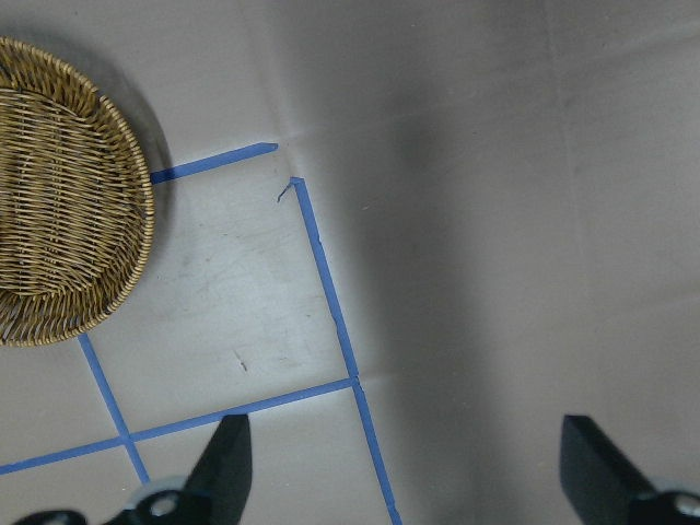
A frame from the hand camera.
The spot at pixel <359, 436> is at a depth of 53 centimeters.
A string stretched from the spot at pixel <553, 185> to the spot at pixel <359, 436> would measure 31 centimeters.
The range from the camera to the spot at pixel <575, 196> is 46 centimeters.
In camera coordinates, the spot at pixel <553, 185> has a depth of 46 centimeters.
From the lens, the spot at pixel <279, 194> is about 45 centimeters away.
